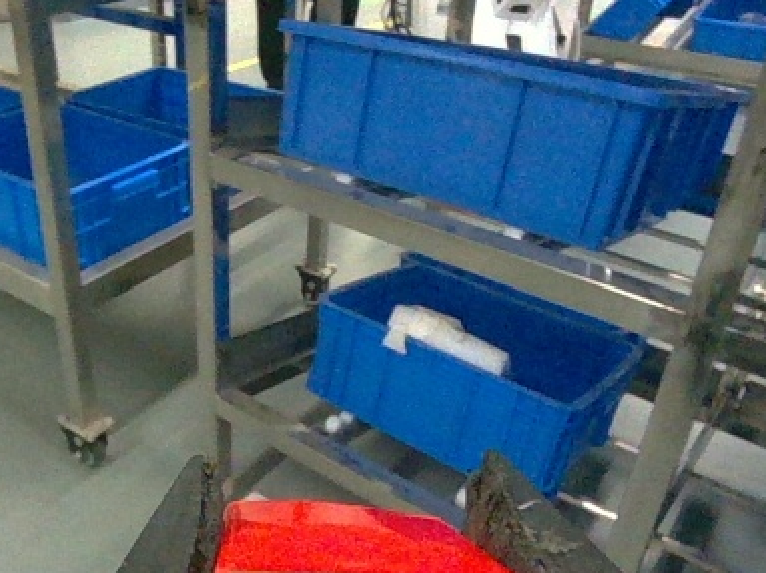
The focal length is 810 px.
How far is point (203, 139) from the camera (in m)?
1.091
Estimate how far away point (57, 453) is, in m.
1.588
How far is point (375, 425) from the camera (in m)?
1.247
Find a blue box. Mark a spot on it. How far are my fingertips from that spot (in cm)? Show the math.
Where the fingertips would meet: pixel (345, 485), depth ≈ 10.1 cm
Blue box: pixel (564, 149), depth ≈ 85.0 cm
Ahead = object depth − fingertip depth = 85.0 − 10.1 = 74.9 cm
Right of the fingertips ≈ 29.9 cm
Down from the fingertips ≈ -18.7 cm
Straight-line distance = √(ahead² + right² + down²) = √(74.9² + 29.9² + (-18.7)²) = 82.8 cm
